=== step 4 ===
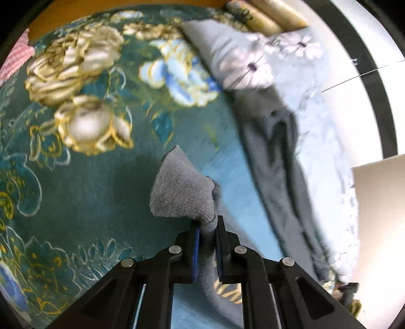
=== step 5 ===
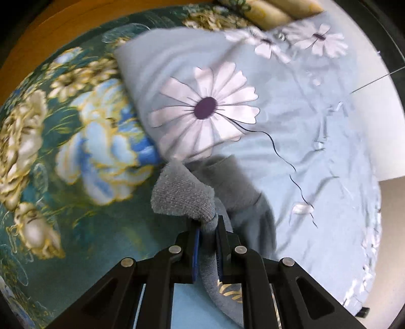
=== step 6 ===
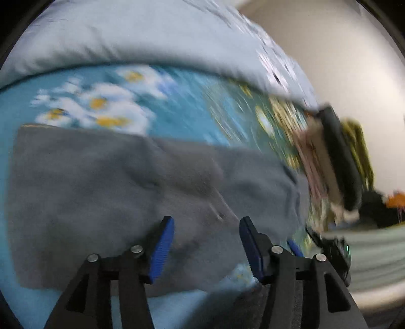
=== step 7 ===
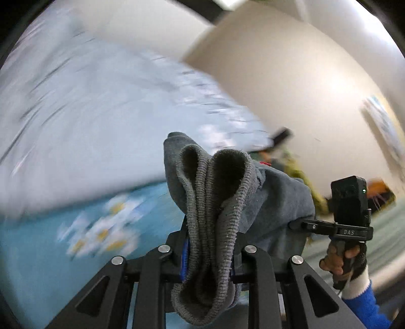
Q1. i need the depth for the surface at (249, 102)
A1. 207.0 cm

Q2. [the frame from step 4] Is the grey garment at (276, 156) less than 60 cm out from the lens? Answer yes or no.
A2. yes

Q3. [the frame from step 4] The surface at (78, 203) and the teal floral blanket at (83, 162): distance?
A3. 4.7 cm

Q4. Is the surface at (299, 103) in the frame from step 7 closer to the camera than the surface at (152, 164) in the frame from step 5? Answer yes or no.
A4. no

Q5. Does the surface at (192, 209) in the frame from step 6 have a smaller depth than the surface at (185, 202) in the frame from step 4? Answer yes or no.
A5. no

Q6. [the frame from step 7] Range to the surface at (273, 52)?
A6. 158.3 cm

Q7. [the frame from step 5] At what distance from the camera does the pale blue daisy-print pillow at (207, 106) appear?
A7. 16.6 cm

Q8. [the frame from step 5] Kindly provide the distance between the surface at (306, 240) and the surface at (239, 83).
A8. 30.4 cm

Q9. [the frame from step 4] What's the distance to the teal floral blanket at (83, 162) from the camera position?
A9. 13.6 cm

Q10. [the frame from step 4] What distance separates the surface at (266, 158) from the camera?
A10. 28.0 cm

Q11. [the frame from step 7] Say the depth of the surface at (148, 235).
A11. 34.6 cm

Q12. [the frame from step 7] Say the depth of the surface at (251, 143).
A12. 92.9 cm

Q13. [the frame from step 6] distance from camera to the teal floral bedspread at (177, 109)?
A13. 20.8 cm

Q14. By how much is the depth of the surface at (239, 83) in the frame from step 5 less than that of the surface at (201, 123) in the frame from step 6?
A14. 4.5 cm

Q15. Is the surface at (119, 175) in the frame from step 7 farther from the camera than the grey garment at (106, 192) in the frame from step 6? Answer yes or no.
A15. yes

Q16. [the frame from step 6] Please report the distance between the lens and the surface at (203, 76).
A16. 23.9 cm

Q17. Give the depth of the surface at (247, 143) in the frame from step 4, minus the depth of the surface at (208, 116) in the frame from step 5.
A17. 10.2 cm

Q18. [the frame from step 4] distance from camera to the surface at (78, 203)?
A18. 12.5 cm

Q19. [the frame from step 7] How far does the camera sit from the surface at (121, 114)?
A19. 41.2 cm

